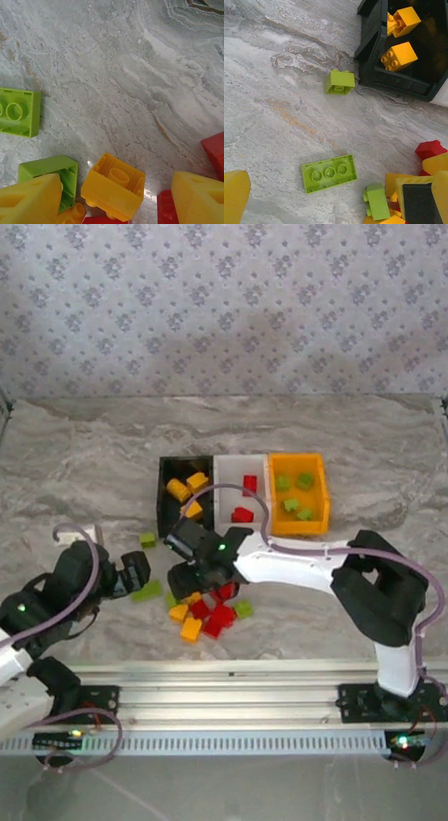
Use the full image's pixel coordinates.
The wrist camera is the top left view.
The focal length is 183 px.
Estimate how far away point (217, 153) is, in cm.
8.8
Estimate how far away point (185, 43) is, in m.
0.110
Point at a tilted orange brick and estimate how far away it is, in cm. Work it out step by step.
Pixel: (114, 189)
Opposite edges: (88, 173), (141, 203)
Span in pixels = √((141 − 88)² + (203 − 173)²) = 61 px
Actual span ≈ 3.1 cm
Depth = focal length × actual span ÷ span in pixels = 183 × 3.1 ÷ 61 = 9.3 cm
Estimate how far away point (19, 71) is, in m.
0.135
